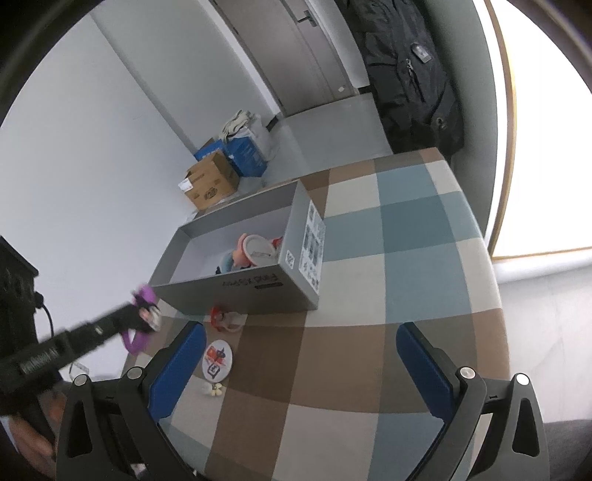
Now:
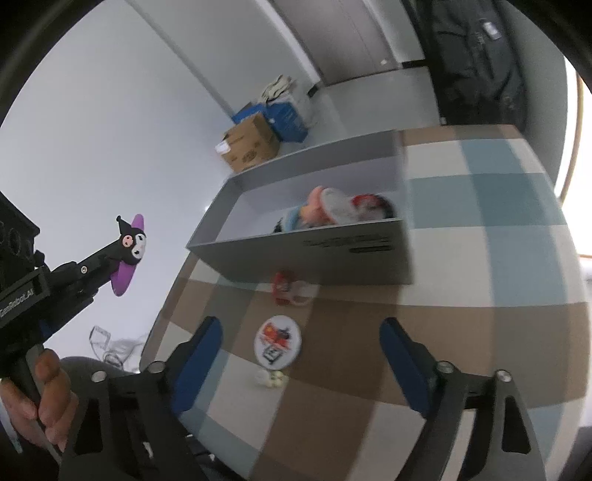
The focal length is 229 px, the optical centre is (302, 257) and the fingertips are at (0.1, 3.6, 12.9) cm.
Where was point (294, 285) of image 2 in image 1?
[227, 316]
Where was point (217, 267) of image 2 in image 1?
[172, 303]
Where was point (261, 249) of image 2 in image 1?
[200, 288]
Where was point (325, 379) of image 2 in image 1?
[251, 387]
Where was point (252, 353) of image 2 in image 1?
[200, 370]
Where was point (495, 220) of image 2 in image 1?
[397, 246]
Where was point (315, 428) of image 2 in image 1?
[246, 426]
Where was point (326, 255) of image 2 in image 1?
[248, 291]
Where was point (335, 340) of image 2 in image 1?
[258, 357]
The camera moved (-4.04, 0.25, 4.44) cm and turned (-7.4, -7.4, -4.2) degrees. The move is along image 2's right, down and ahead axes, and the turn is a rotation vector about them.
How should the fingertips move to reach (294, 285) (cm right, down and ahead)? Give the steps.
Same point in image 1: (227, 316)
Lens distortion: too large to triangulate
Depth by eye ~ 18.7 cm
Right of the camera = (x - centre x) * depth / focal length = (294 - 302) * 18.7 / 229 = -0.7 cm
Down from the camera = (y - centre y) * depth / focal length = (285 - 257) * 18.7 / 229 = 2.3 cm
From the fingertips = (right, down, depth) - fingertips = (-0.7, 2.3, 18.7) - (0.1, 3.6, 12.9) = (-0.8, -1.3, 5.8) cm
Between the fingers? no
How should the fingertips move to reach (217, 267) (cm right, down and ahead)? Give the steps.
Same point in image 1: (172, 303)
Lens distortion: too large to triangulate
Depth by eye ~ 20.8 cm
Right of the camera ~ -8.2 cm
Down from the camera ~ 0.9 cm
From the fingertips = (right, down, depth) - fingertips = (-8.2, 0.9, 20.8) - (0.1, 3.6, 12.9) = (-8.3, -2.7, 7.9) cm
Between the fingers? no
